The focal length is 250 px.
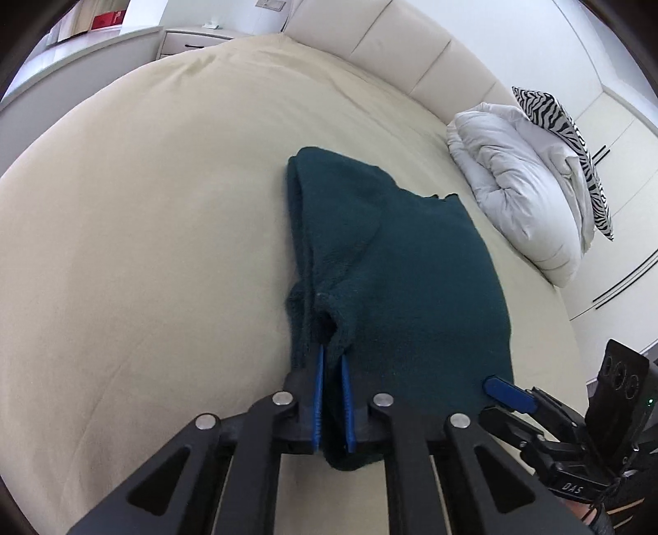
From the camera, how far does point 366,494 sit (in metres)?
0.11

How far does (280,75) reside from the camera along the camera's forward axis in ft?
1.22

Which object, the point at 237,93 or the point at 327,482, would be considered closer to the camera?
the point at 327,482

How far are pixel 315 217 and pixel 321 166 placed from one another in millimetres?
67

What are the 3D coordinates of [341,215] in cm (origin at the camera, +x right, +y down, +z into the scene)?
(0.9, -5.0, 17.9)

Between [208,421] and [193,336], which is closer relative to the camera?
[208,421]

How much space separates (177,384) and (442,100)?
1807 millimetres

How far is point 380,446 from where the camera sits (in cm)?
6.6

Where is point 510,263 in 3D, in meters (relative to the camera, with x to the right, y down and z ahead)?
(0.416, -0.049, 0.467)

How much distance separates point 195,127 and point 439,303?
26.5 cm

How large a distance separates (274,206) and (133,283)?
0.378 ft

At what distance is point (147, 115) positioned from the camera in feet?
0.53

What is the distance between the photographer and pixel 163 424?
83mm

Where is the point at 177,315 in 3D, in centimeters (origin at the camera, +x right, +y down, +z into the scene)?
(-7.6, 1.6, 11.0)

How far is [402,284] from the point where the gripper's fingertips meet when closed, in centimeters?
7.1

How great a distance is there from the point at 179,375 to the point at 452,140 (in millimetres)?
1106

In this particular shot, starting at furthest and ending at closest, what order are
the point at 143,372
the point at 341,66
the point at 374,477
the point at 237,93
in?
the point at 341,66 > the point at 237,93 > the point at 374,477 > the point at 143,372

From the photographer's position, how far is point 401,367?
0.14 meters

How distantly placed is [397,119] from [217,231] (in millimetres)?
760

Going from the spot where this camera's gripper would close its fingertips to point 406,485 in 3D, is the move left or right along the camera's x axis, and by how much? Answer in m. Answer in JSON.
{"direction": "right", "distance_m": 0.019}

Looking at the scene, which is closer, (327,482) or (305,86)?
(327,482)

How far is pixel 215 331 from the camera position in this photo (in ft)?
0.39

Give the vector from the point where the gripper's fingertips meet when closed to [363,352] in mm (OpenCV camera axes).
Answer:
(19, 1, 1)

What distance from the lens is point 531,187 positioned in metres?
0.44

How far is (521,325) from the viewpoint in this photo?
364mm

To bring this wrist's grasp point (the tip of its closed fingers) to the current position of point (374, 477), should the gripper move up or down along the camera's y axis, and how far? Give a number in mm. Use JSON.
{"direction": "down", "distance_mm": 84}

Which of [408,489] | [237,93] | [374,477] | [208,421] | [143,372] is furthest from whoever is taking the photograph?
[237,93]
